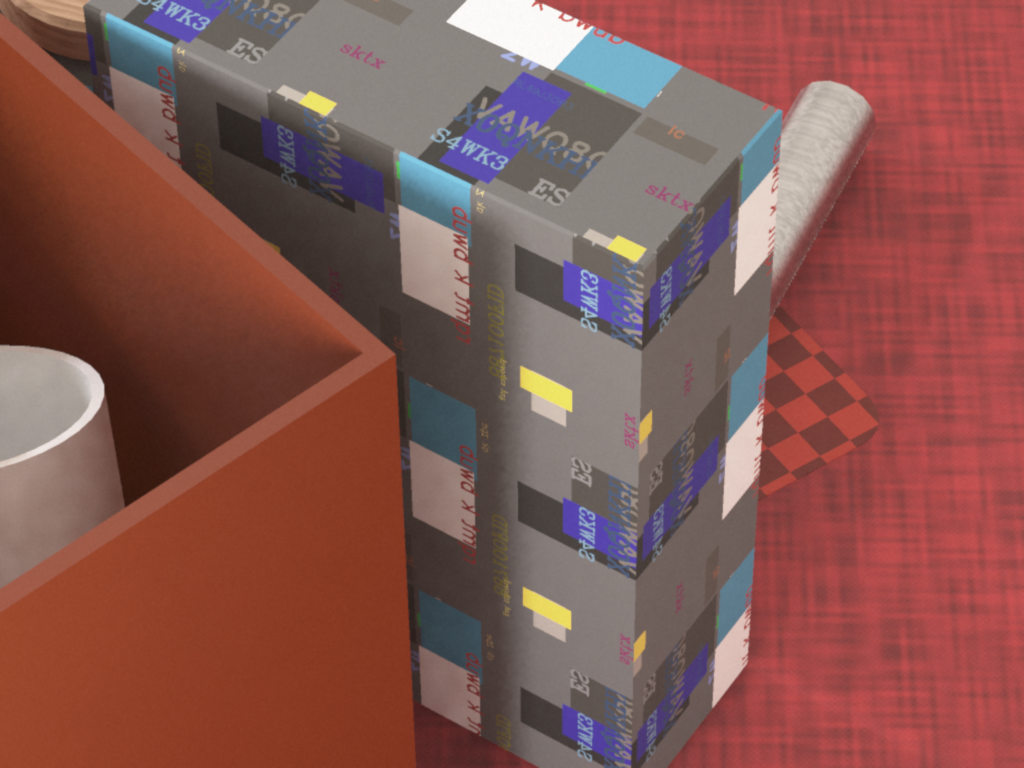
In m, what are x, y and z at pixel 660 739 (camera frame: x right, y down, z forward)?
(0.040, 0.097, 1.008)

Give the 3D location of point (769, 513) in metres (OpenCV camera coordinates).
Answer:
(0.075, 0.038, 1.084)

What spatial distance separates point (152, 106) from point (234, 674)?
0.490 ft

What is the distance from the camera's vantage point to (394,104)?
884mm

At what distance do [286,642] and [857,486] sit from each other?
0.884ft

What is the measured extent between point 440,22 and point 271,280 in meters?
0.09

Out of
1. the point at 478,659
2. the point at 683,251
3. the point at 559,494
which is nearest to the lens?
the point at 683,251

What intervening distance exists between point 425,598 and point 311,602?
0.13 meters

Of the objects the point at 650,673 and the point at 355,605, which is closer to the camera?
the point at 355,605

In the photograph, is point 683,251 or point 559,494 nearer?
point 683,251

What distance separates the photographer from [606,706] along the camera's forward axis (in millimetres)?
983

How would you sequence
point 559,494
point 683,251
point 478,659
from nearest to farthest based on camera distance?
point 683,251 < point 559,494 < point 478,659

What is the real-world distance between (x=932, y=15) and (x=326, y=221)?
37.2cm

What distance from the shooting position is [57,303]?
96.4 centimetres

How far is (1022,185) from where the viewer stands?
1.17 metres

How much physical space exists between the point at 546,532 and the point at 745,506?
6.8 centimetres

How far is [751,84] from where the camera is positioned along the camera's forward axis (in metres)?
1.20

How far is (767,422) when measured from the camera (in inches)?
43.57

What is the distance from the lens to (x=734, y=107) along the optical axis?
2.894ft

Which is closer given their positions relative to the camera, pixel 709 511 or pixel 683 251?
pixel 683 251

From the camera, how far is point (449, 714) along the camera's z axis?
103.3 cm

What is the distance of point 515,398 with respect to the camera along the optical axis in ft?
2.99

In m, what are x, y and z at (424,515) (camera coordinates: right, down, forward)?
(-0.023, 0.034, 0.972)
